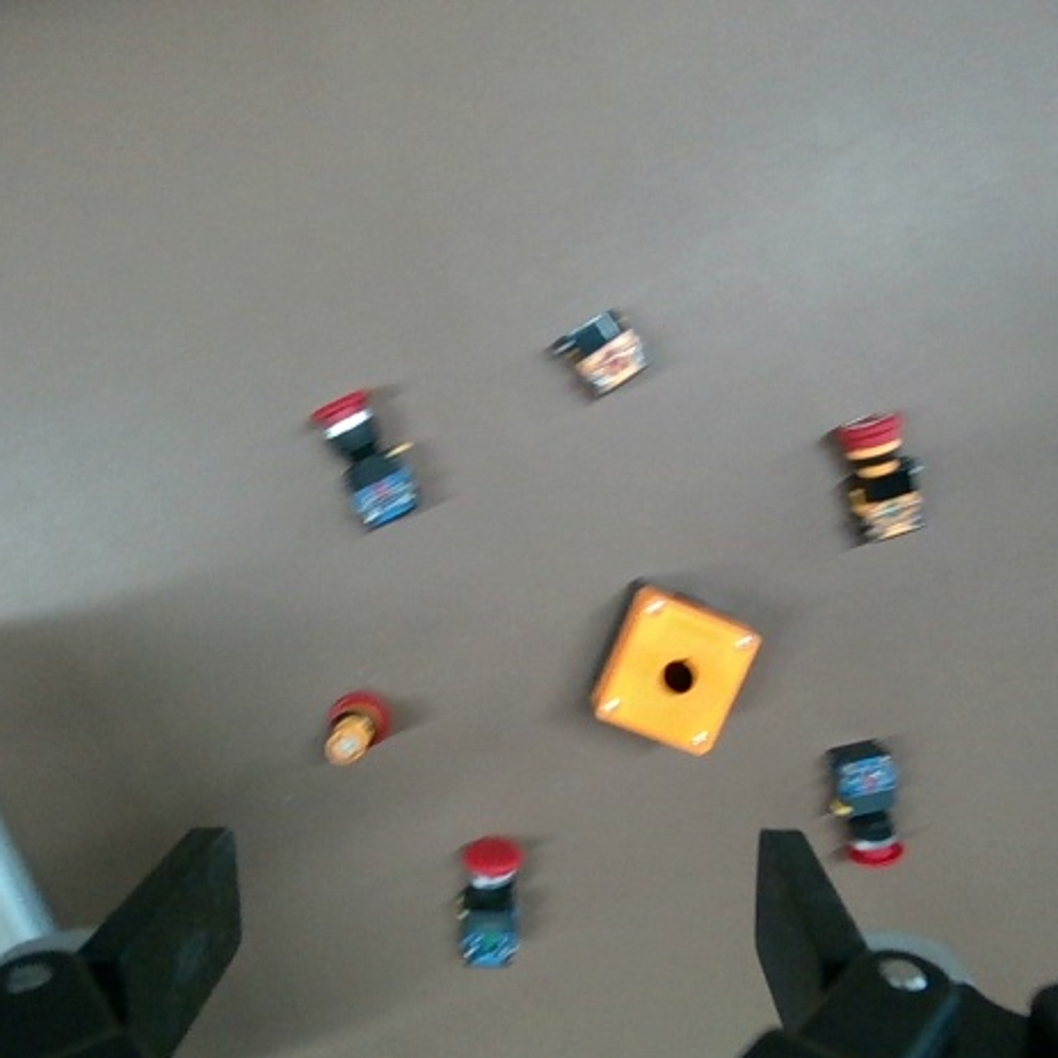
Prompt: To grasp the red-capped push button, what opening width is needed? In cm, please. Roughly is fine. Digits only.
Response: 4

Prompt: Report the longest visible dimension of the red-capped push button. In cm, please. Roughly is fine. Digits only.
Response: 8

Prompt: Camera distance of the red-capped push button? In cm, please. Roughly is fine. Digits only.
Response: 58

